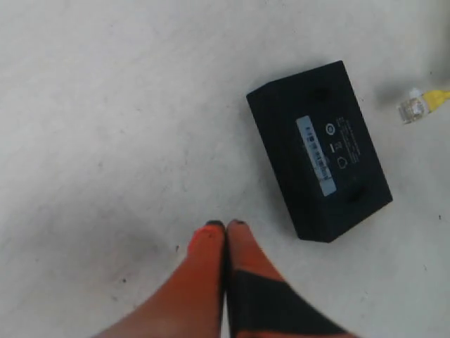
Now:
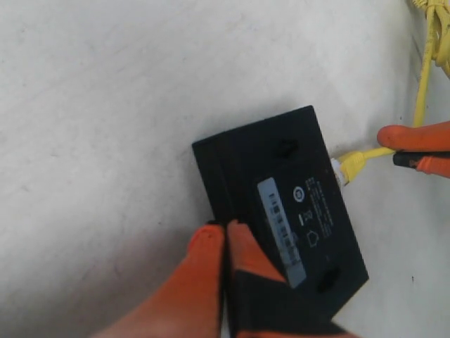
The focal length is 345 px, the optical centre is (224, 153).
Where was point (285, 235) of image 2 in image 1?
[319, 158]
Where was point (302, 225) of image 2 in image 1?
[333, 152]
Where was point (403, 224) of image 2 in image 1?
[438, 164]
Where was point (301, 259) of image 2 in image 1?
[332, 176]
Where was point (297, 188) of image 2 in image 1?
[328, 124]
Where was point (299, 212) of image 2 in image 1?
[331, 142]
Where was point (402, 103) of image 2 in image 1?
[439, 55]
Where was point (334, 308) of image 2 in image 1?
[360, 216]
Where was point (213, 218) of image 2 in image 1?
[262, 151]
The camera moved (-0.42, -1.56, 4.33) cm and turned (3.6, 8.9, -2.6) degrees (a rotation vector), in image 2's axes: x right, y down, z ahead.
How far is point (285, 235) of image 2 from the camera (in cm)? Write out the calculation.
In image 1: (319, 158)
Lens distortion: small
Corrected for the turn = (319, 158) rotated by (-3.6, -8.9, 2.6) degrees = (263, 182)
Shift in y = 182 − 235 = -53 px
Pixels from centre = 182 − 153 = 29 px
Depth = (focal length × move down − pixels from centre × move ahead) / shift = (345 × (-1.56) − 29 × 4.33) / (-53) = (-538.2 − 125.57) / (-53) = -663.77 / (-53) = 12.5 cm
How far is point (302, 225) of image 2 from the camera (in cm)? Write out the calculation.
In image 1: (333, 152)
Lens distortion: small
Corrected for the turn = (333, 152) rotated by (-3.6, -8.9, 2.6) degrees = (276, 177)
Shift in y = 177 − 225 = -48 px
Pixels from centre = 177 − 153 = 24 px
Depth = (focal length × move down − pixels from centre × move ahead) / shift = (345 × (-1.56) − 24 × 4.33) / (-48) = (-538.2 − 103.92) / (-48) = -642.12 / (-48) = 13.4 cm
